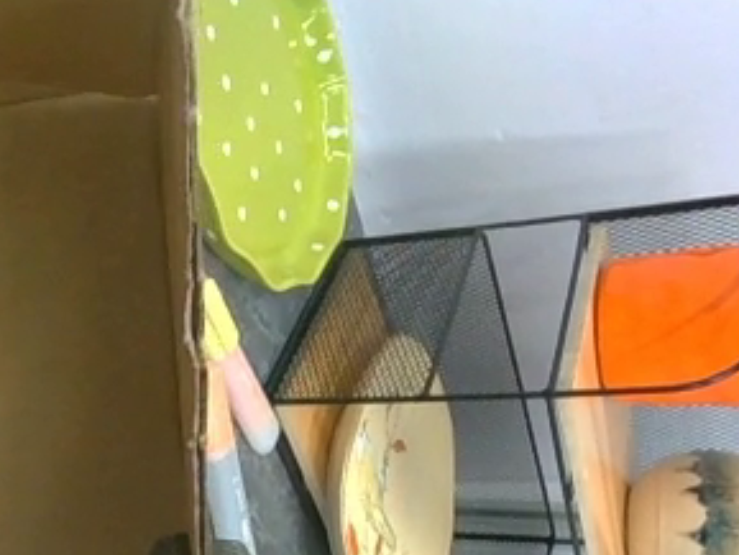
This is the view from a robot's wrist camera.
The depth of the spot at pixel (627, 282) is 579 mm.
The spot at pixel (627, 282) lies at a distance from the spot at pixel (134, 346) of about 442 mm.
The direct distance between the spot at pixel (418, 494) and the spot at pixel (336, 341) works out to 150 mm.
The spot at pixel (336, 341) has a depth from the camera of 617 mm.
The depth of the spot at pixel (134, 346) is 177 mm.
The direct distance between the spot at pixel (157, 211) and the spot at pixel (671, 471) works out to 533 mm.
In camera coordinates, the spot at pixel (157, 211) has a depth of 184 mm.
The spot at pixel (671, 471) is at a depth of 647 mm.
